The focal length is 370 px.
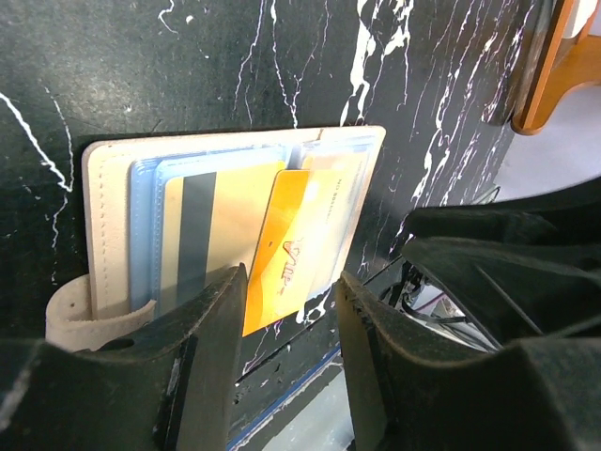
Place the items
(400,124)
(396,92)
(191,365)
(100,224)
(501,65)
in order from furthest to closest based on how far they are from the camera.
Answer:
(501,65), (400,124), (396,92), (100,224), (191,365)

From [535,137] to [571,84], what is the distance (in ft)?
0.409

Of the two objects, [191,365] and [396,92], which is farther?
[396,92]

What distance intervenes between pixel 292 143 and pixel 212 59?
50 mm

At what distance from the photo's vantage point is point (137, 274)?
0.383ft

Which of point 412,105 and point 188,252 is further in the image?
point 412,105

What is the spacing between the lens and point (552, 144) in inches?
23.51

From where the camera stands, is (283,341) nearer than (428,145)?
Yes

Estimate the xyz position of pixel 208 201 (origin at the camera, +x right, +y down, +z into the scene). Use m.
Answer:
(-0.029, -0.009, 0.126)

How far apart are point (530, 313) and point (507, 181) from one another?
22.27 inches

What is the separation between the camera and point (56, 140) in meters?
0.088

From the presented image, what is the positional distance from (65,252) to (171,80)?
0.186ft

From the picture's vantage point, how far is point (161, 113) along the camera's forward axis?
0.105m

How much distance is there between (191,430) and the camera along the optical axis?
7.4 cm

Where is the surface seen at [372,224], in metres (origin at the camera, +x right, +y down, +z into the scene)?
(0.059, -0.003, 0.275)

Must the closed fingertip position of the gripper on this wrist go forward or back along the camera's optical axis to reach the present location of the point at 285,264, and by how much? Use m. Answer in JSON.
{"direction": "forward", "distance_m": 0.033}

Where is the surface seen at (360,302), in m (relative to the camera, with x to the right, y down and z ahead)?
(0.018, 0.021, 0.103)

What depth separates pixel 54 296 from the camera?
104mm

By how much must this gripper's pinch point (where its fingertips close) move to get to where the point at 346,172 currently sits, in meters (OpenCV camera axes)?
(0.030, -0.048, 0.044)

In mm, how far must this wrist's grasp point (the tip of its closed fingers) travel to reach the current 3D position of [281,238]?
25

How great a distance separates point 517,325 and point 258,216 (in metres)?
0.154

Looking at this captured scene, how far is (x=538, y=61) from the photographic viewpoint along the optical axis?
412 millimetres

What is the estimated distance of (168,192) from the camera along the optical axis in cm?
11.3

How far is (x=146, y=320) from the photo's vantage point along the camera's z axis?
4.69 inches

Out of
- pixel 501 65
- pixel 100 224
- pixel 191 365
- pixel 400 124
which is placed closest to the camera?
pixel 191 365

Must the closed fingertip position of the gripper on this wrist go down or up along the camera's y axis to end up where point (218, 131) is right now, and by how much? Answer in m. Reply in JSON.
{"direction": "up", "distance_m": 0.052}

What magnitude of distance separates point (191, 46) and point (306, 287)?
143 mm
